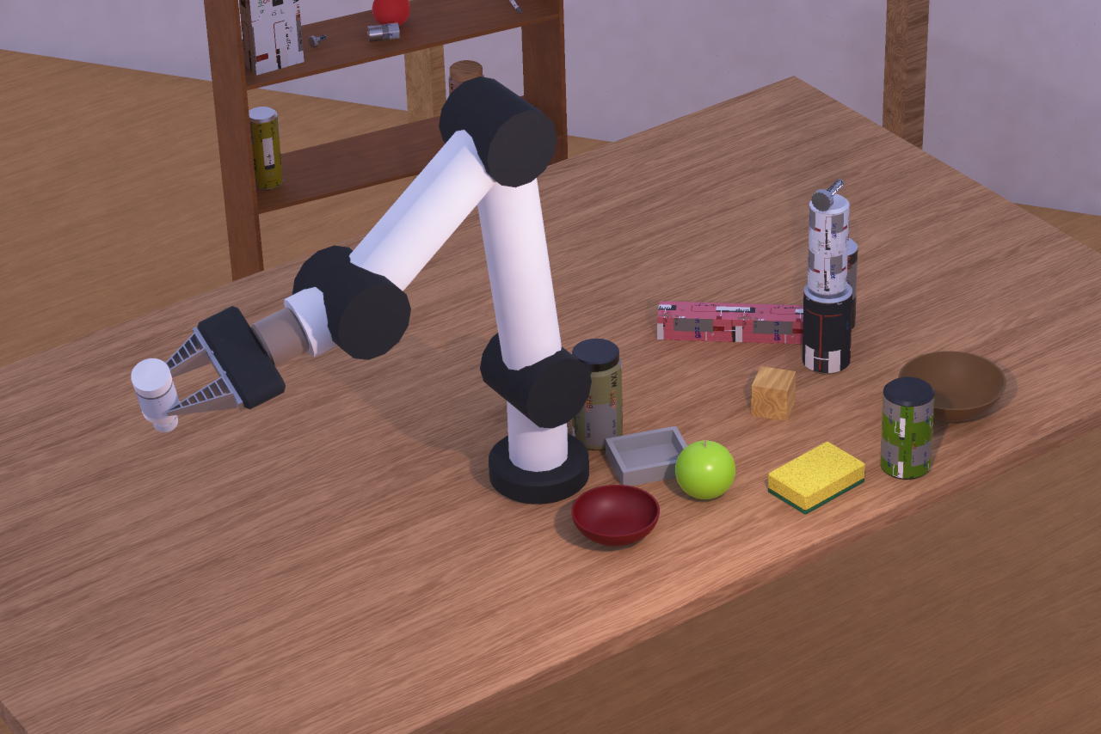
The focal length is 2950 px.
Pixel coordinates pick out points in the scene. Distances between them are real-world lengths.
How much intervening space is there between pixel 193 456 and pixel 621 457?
56.9 centimetres

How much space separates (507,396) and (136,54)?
10.713 feet

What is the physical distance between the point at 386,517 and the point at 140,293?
2.312 m

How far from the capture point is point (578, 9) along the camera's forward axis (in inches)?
248.97

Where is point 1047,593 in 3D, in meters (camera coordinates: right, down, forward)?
(0.856, 0.391, 5.083)

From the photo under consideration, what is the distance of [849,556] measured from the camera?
5187 mm

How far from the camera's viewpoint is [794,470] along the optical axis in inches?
149.83

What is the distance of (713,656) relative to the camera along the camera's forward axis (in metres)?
4.965

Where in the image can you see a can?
(827,331)

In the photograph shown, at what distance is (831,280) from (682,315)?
24.5 cm

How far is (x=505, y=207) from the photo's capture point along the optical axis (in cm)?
357.6

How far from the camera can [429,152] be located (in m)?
5.016

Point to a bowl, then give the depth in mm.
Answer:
(958,383), 4000 mm

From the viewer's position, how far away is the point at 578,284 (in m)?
4.261

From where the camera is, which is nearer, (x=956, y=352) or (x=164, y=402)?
(x=164, y=402)

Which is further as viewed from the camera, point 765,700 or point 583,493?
point 765,700

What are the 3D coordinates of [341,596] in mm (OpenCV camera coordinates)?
(-260, 284, 3661)

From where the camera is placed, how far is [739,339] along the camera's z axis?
4.117 meters

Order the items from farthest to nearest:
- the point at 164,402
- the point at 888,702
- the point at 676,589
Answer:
the point at 888,702 > the point at 676,589 > the point at 164,402
